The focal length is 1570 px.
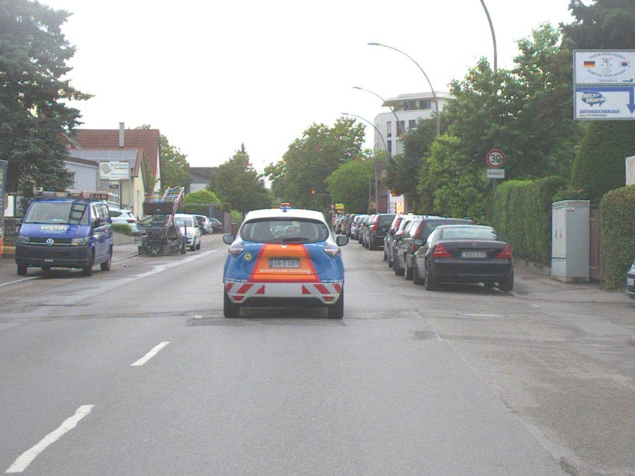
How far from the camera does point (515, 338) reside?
19.6 m

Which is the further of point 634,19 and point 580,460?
point 634,19

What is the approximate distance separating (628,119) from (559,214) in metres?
8.35

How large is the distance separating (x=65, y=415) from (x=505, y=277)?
1899 cm

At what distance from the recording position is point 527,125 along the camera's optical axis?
164ft

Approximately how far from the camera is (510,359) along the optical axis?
16630 millimetres

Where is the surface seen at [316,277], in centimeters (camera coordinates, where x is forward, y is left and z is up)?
(2127, 1, -52)

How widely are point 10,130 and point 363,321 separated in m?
31.8

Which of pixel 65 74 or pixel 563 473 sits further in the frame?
pixel 65 74

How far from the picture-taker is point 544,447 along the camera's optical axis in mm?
10269

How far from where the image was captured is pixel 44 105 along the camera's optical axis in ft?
169

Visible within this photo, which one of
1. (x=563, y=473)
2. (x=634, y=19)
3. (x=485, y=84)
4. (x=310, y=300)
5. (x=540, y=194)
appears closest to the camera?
(x=563, y=473)

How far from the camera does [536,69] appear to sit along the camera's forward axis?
50757 millimetres

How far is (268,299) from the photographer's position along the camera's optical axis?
21258 mm

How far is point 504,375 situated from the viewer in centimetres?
1484

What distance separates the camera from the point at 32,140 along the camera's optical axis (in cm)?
5033

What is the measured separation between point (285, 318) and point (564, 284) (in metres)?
12.0

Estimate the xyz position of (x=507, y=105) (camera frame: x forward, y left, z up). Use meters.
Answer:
(49.92, -6.04, 4.19)

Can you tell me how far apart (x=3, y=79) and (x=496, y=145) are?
16.1 m

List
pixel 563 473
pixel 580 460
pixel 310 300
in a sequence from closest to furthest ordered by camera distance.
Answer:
1. pixel 563 473
2. pixel 580 460
3. pixel 310 300

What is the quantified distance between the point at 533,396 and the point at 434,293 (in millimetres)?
16138

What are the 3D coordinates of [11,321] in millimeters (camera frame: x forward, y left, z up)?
(22698, 4401, -1193)

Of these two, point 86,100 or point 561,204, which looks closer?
point 561,204
